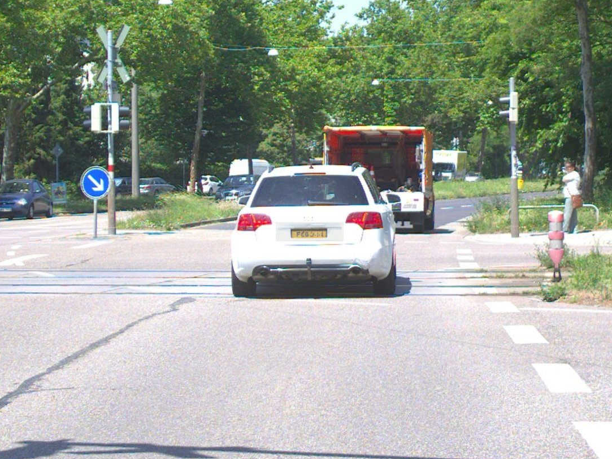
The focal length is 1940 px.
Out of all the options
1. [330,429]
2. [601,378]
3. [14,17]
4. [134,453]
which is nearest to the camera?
[134,453]

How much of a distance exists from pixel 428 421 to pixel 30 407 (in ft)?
8.00

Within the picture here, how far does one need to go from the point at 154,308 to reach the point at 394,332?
3.88 metres

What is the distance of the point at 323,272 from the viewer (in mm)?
19597

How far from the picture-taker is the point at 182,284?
78.1ft

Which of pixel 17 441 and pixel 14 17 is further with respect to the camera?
pixel 14 17

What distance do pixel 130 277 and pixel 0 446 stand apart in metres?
15.1

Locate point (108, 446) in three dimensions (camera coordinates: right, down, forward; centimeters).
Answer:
(-101, 111, 1000)

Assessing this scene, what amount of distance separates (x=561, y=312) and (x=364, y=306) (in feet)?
7.24

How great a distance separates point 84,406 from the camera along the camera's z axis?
1159cm

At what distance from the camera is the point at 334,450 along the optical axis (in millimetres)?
9724

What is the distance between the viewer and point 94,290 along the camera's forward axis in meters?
22.6

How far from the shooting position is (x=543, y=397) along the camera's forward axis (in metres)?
11.9

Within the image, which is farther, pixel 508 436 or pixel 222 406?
pixel 222 406

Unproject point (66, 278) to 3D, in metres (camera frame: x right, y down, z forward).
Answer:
(-3.10, 0.63, 25.11)

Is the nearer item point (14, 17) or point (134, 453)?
point (134, 453)

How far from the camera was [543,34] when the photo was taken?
197ft

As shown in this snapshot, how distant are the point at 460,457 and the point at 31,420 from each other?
2697 mm

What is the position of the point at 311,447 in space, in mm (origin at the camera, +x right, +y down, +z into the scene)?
(29, 1100, 9858)

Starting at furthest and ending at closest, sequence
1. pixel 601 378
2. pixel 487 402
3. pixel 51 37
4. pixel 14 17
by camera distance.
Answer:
pixel 51 37 > pixel 14 17 > pixel 601 378 > pixel 487 402

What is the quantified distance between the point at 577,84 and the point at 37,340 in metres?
46.6

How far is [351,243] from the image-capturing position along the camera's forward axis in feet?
64.4

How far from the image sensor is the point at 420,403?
11569 mm
